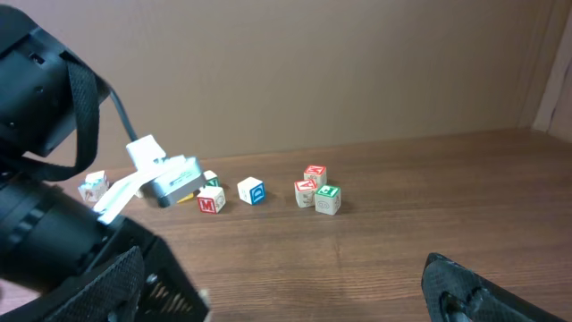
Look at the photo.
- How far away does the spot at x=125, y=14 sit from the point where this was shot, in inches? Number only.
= 20.5
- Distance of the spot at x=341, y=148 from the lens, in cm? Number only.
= 62.5
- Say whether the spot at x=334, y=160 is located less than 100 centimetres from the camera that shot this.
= Yes
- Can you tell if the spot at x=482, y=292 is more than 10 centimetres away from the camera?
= No
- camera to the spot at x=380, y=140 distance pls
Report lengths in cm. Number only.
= 63.9
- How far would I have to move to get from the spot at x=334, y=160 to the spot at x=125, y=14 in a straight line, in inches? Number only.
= 18.6
